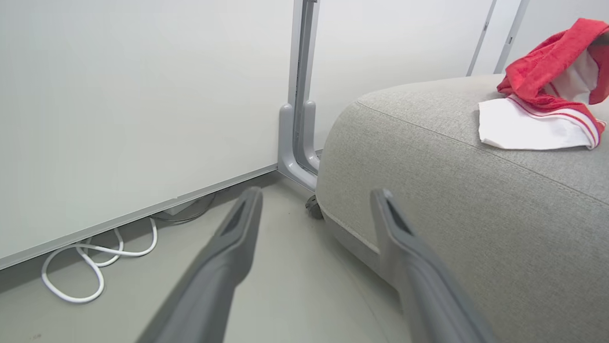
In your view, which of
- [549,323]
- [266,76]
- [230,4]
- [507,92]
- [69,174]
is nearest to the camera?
[549,323]

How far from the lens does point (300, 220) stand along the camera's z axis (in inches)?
27.51

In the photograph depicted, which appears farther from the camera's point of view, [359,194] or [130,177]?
[130,177]

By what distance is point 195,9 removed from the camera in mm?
482

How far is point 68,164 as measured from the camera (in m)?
0.459

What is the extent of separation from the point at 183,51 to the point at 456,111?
1.485 ft

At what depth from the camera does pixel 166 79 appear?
1.643 ft

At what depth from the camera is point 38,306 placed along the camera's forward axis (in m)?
0.468

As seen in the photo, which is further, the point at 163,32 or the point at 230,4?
the point at 230,4

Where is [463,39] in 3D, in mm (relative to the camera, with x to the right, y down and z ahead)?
(677, -566, 1158)

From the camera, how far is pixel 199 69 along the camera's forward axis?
0.530 m

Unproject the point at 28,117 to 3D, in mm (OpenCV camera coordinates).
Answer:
(-380, -74, 401)

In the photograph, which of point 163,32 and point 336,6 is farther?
point 336,6

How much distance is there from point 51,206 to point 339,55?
681 millimetres

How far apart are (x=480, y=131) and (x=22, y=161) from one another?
62.8cm

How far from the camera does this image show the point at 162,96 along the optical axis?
20.03 inches

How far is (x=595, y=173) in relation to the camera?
0.264m

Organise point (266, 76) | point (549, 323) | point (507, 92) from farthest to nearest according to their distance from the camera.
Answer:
point (266, 76), point (507, 92), point (549, 323)

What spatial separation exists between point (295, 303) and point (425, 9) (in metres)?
0.948

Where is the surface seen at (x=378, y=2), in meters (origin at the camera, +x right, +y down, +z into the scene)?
(0.197, -0.453, 0.746)

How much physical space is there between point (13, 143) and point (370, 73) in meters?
0.814

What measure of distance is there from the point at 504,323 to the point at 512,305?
31 millimetres

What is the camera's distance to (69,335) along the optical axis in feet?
1.420
